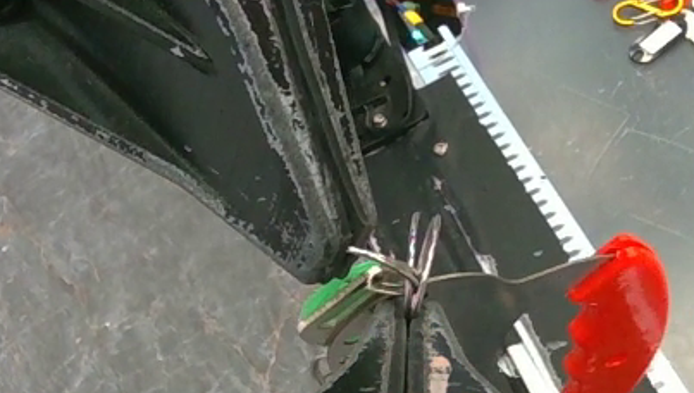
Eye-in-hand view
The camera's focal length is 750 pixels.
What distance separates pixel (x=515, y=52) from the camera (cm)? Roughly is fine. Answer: about 57 cm
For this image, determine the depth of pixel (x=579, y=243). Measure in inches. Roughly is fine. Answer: about 18 in
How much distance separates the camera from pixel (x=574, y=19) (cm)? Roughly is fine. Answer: about 56 cm
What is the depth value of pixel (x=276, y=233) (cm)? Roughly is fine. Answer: about 12 cm
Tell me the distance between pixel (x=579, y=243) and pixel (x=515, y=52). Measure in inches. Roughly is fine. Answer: about 7 in
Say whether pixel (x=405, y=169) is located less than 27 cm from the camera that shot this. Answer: no
